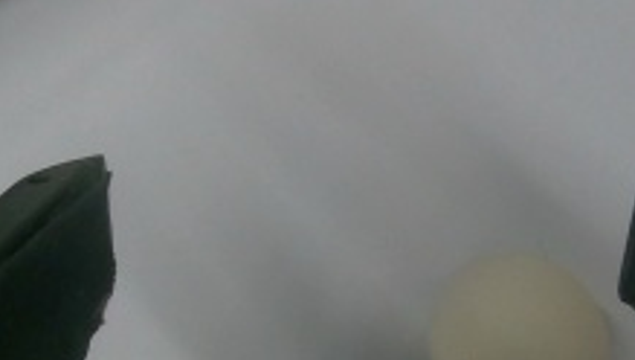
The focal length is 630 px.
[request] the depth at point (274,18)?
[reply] 22.8 cm
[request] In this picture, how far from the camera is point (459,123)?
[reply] 20.4 cm
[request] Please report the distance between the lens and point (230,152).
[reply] 20.2 cm
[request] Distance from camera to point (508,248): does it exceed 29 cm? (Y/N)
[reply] N
